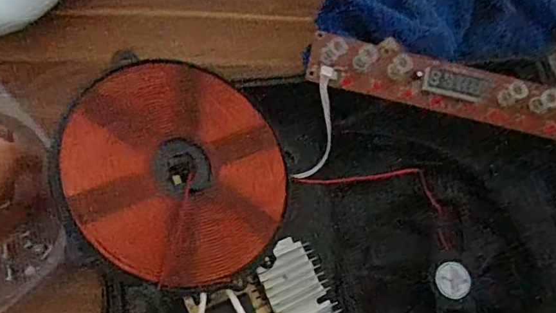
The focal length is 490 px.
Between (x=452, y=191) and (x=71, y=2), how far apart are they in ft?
1.214

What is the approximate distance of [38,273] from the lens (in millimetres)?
350

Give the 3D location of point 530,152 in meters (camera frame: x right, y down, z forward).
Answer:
(0.185, -0.002, 0.386)

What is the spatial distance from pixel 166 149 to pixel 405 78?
0.180m

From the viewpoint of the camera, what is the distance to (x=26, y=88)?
0.371 meters

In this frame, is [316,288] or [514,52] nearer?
[316,288]

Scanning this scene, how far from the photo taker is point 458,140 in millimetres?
378

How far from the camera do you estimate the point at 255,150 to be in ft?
1.137

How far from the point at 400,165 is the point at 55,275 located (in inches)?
10.68

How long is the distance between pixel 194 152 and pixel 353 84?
129 millimetres

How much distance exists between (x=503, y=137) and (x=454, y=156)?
1.58 inches

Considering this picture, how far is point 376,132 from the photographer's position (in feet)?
1.230

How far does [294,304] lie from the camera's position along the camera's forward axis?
33.5 cm

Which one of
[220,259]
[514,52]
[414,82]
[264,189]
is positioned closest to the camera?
[220,259]

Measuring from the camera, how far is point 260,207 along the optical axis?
1.085 ft

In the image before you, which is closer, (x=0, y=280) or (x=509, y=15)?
(x=0, y=280)

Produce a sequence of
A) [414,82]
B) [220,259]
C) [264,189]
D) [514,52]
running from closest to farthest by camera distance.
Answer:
[220,259], [264,189], [414,82], [514,52]

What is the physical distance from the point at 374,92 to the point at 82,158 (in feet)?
0.692

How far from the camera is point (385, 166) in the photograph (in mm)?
372

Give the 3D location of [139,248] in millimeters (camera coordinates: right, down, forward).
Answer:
(-83, 55, 284)

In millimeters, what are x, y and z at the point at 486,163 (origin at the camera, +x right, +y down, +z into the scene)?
(153, 6, 383)

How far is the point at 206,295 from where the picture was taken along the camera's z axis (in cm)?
29.5

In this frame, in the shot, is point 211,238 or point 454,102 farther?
point 454,102
